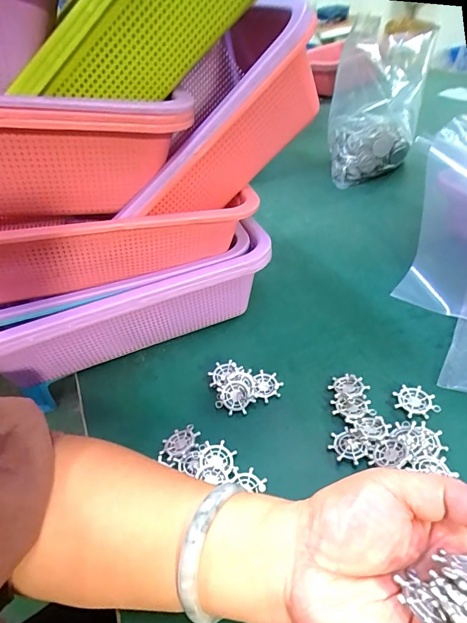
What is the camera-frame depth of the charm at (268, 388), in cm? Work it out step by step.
Opposite edges: (266, 372), (266, 403)
Actual size across the view ≈ 2.7 cm
Size in the image = 403 - 372 = 31 px
Focal length ≈ 390 px
Depth = focal length × actual size / size in the image = 390 × 2.7 / 31 = 34.0 cm
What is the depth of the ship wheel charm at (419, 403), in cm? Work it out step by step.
Opposite edges: (394, 407), (440, 407)
Actual size across the view ≈ 3.8 cm
Size in the image = 440 - 394 = 46 px
Depth = focal length × actual size / size in the image = 390 × 3.8 / 46 = 32.2 cm
